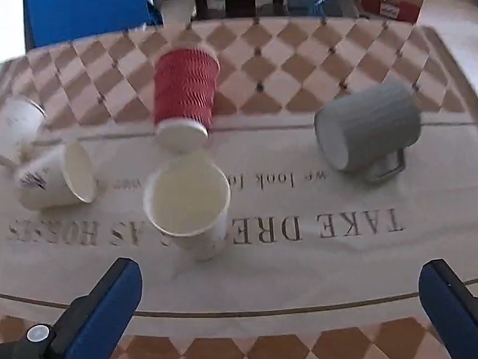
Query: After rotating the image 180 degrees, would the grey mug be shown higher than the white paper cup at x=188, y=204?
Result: no
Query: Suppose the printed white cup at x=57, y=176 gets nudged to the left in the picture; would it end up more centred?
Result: no
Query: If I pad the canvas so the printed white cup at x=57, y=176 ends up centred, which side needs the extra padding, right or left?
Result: left
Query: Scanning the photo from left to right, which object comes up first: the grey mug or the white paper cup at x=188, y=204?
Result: the white paper cup
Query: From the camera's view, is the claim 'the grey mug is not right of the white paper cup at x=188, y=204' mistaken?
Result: yes
